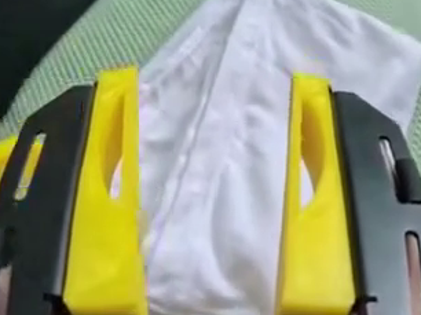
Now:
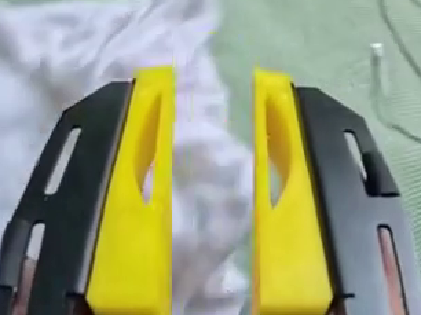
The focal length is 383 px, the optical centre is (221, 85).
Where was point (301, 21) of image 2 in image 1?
out of view
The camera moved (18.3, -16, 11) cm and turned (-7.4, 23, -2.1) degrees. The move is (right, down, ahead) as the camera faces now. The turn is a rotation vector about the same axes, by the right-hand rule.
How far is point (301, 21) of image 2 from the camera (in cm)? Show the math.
Same point in image 1: out of view, so can't triangulate
Estimated depth ~ 46.2 cm
